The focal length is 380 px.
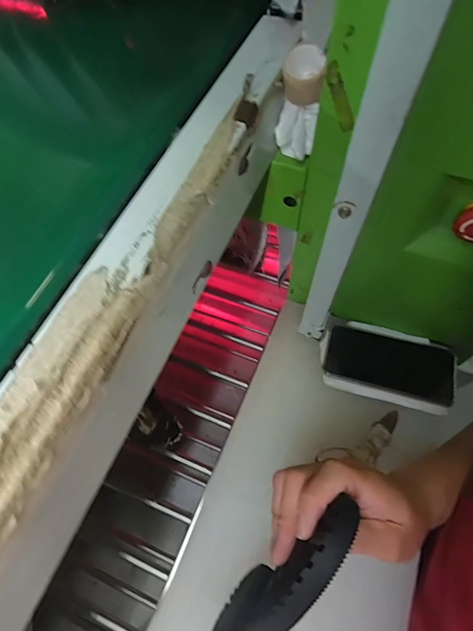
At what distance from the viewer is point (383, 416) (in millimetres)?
475

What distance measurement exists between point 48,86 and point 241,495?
0.557 m

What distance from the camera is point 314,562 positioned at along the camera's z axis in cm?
23.1

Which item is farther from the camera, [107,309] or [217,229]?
[217,229]

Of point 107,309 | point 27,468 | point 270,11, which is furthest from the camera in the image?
point 270,11

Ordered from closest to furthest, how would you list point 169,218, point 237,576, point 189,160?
1. point 169,218
2. point 189,160
3. point 237,576

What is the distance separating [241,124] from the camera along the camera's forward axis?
0.841 ft

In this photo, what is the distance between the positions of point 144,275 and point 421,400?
1.343ft

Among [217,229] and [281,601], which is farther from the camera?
[217,229]

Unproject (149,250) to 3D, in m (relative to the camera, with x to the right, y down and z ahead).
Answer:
(-0.049, -0.037, 0.213)

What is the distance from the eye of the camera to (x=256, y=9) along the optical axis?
0.322 m

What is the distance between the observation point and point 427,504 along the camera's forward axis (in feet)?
1.112

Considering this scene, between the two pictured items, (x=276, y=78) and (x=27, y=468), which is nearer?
(x=27, y=468)

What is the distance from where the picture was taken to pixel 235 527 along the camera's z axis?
0.503 m

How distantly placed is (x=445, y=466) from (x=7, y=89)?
0.641 meters

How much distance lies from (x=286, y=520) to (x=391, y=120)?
345 mm

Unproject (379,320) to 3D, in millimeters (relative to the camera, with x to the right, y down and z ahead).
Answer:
(211, 7, 559)

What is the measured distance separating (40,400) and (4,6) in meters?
0.420

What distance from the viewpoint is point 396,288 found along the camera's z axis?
489 mm

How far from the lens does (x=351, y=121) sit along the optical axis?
0.964ft

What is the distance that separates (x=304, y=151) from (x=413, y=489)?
32.5 cm

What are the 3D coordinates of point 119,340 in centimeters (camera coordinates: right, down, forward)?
(-5.9, 1.2, 19.1)

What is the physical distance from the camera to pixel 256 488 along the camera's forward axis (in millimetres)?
515
